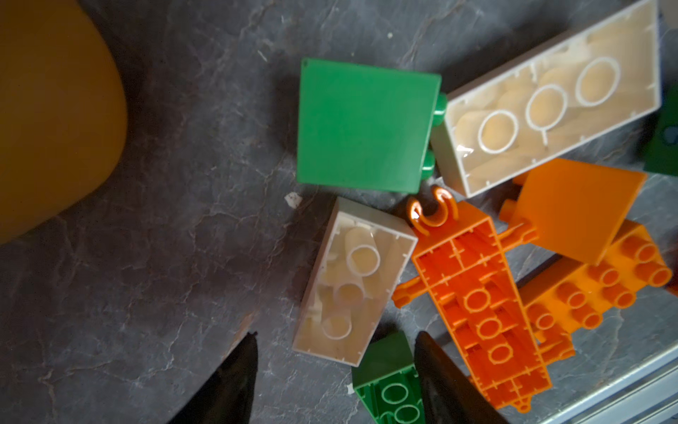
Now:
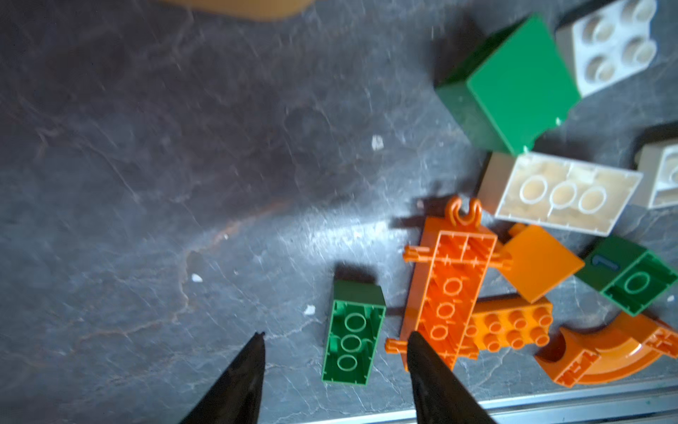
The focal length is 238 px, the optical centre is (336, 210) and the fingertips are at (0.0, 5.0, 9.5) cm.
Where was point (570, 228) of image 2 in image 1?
[590, 139]
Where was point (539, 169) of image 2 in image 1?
[486, 101]
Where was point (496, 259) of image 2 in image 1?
[510, 238]
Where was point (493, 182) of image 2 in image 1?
[442, 154]
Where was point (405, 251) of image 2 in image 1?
[393, 298]
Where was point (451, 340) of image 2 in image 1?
[523, 352]
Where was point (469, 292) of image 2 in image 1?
[505, 289]
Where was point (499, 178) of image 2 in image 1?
[445, 150]
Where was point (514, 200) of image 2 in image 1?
[483, 159]
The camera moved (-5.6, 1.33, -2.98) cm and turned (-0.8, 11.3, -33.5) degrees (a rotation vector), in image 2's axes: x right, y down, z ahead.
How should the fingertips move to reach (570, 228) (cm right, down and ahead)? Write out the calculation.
In image 1: (590, 139)
Lens distortion: small
Corrected for the turn = (590, 139) rotated by (0.8, -11.3, 33.5) degrees = (506, 263)
Disparity in x = 506 - 570 = -64 px
Pixels from centre = 506 - 336 = 170 px
Depth = (focal length * move right - pixels from centre * move ahead) / disparity = (238 * (-5.6) - 170 * (-2.98)) / (-64) = (-1332.8 - (-506.6)) / (-64) = -826.2 / (-64) = 12.9 cm
Right of the camera = (x - centre x) * depth / focal length = (570 - 336) * 12.9 / 238 = 12.7 cm
Down from the camera = (y - centre y) * depth / focal length = (228 - 210) * 12.9 / 238 = 1.0 cm
From the fingertips = (right, down, depth) - fingertips = (12.7, 1.0, 12.9) - (0.0, 5.0, 9.5) = (12.7, -4.0, 3.4) cm
Would closing now pinch that exact spot? no
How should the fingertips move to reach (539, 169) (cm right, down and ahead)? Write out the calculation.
In image 1: (486, 101)
Lens distortion: small
Corrected for the turn = (486, 101) rotated by (0.8, -11.3, 33.5) degrees = (460, 187)
Disparity in x = 460 - 539 = -79 px
Pixels from centre = 460 - 336 = 124 px
Depth = (focal length * move right - pixels from centre * move ahead) / disparity = (238 * (-5.6) - 124 * (-2.98)) / (-79) = (-1332.8 - (-369.52)) / (-79) = -963.28 / (-79) = 12.2 cm
Right of the camera = (x - centre x) * depth / focal length = (539 - 336) * 12.2 / 238 = 10.4 cm
Down from the camera = (y - centre y) * depth / focal length = (169 - 210) * 12.2 / 238 = -2.1 cm
From the fingertips = (right, down, depth) - fingertips = (10.4, -2.1, 12.2) - (0.0, 5.0, 9.5) = (10.4, -7.1, 2.7) cm
Would closing now pinch that exact spot? no
